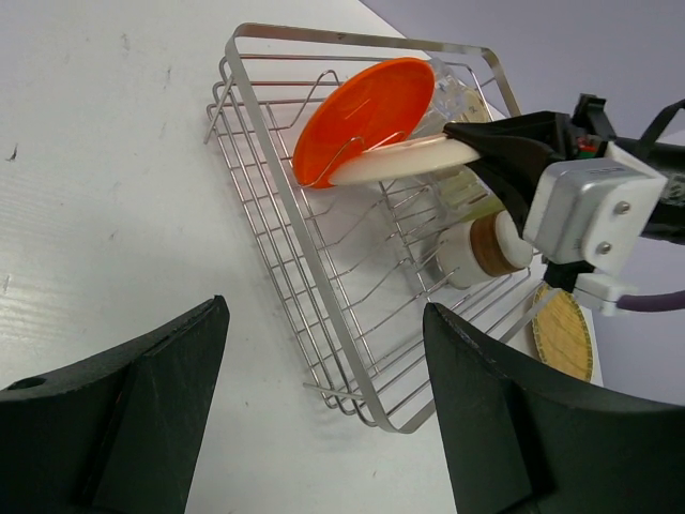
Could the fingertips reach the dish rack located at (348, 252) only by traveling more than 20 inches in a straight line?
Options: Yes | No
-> No
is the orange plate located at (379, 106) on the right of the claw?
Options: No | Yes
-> Yes
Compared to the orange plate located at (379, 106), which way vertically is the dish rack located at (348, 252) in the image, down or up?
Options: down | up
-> down
